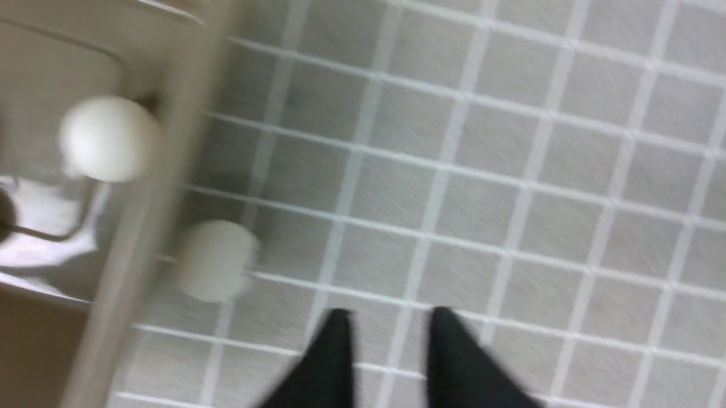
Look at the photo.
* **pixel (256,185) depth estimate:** 0.276 m
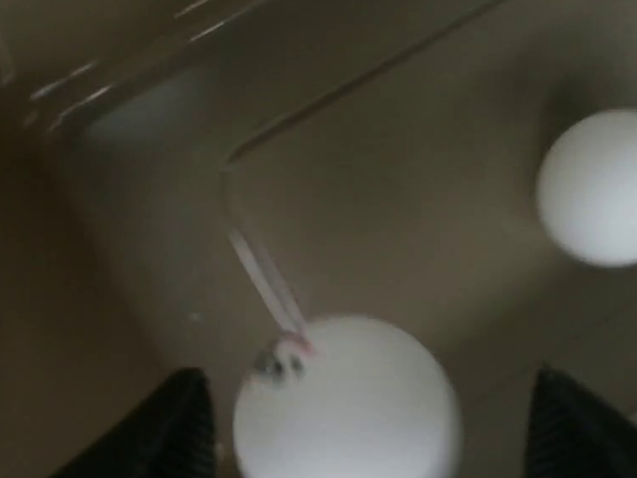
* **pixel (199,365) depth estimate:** 0.211 m
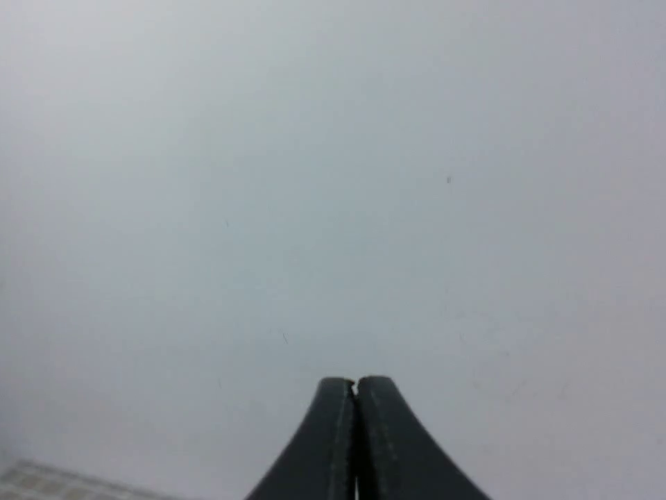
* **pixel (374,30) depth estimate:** 0.487 m
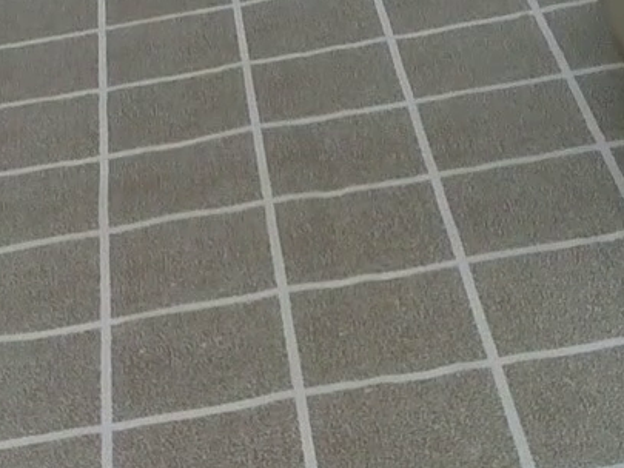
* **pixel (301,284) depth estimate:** 0.369 m
